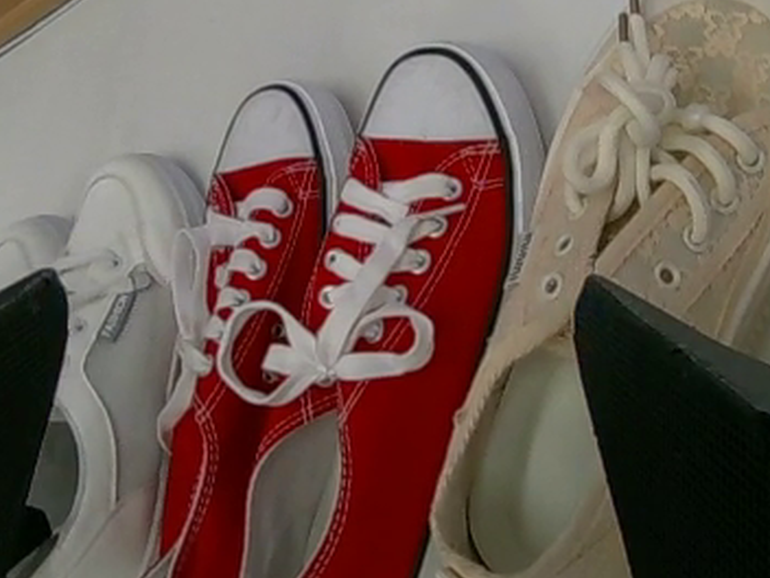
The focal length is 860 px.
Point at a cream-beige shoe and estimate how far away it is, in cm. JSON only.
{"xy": [712, 141], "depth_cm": 26.0}
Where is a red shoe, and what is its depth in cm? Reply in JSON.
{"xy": [370, 377], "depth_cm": 30.9}
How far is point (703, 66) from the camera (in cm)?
28.6
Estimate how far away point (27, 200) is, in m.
0.597
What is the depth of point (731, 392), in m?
0.088
